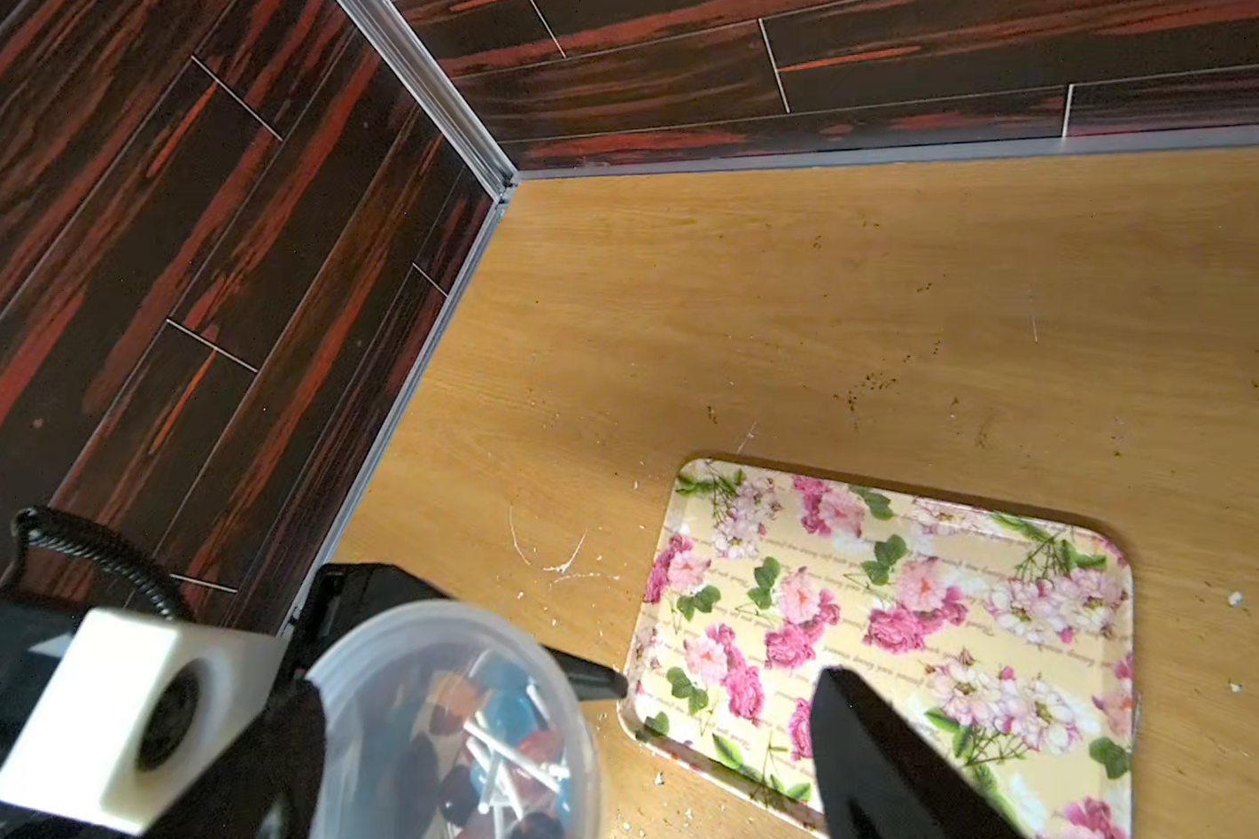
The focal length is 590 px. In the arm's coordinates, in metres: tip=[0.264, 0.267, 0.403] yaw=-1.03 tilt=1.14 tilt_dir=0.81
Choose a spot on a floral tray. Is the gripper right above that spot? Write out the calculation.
Floral tray: at (975, 608)
Where the gripper would land: (561, 707)
Gap right in the picture: about 0.085 m
Gap up in the picture: about 0.090 m
Picture right, in the arm's axes = (cos(yaw), sin(yaw)) = (cos(-1.03), sin(-1.03)) = (0.515, -0.857)
Picture up, in the arm's axes = (-sin(yaw), cos(yaw)) = (0.857, 0.515)
Move = gap right * picture right + gap up * picture up = 0.085 * (0.515, -0.857) + 0.090 * (0.857, 0.515) = (0.121, -0.026) m
Target = tip + move = (0.264, 0.267) + (0.121, -0.026) = (0.385, 0.241) m
Distance to move = sqrt(0.121^2 + (-0.026)^2) = 0.124 m
Lined up (within 0.02 m)? 0.124 >= 0.02, so no
